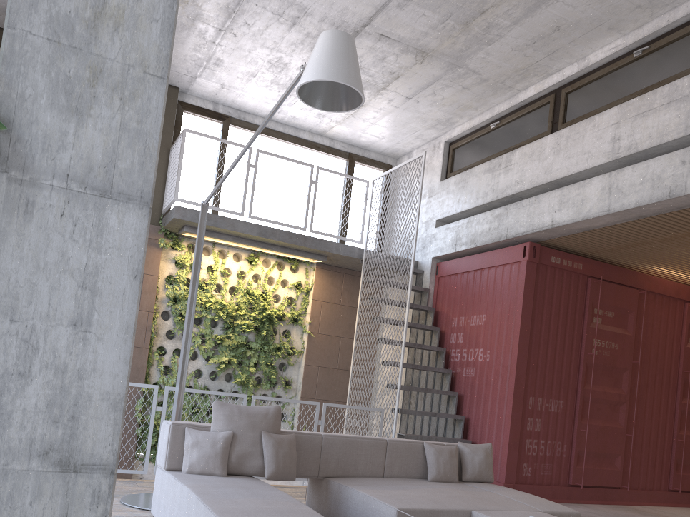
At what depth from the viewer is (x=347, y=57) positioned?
4.15 meters

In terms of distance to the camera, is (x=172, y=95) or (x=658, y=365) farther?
(x=172, y=95)

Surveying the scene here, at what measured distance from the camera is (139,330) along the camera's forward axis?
8.44m

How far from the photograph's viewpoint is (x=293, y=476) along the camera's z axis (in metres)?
4.59

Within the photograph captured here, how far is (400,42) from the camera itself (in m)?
7.51

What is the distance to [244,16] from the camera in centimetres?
736

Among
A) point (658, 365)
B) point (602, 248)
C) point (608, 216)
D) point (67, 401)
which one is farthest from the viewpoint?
point (658, 365)

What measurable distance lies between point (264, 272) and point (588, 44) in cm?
511

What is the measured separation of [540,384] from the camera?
24.5 feet

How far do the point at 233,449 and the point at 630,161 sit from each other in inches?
193

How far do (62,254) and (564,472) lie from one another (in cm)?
729

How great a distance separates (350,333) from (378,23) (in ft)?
14.8

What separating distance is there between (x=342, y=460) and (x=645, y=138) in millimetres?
4262

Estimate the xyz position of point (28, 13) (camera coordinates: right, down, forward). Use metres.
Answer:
(-0.80, -0.61, 1.69)

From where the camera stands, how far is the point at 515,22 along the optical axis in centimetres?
691

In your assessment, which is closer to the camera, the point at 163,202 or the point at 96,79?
the point at 96,79

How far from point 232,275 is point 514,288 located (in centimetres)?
404

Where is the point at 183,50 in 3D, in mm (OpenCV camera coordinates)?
(-1996, -2533, 8226)

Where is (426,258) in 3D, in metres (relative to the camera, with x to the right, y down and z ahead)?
(1.20, 0.02, 9.40)

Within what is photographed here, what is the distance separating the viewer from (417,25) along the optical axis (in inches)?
282

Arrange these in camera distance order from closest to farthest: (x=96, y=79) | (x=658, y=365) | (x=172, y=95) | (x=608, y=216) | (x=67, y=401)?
(x=67, y=401) → (x=96, y=79) → (x=608, y=216) → (x=658, y=365) → (x=172, y=95)

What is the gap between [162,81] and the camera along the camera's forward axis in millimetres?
1819

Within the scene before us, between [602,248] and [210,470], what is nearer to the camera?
[210,470]
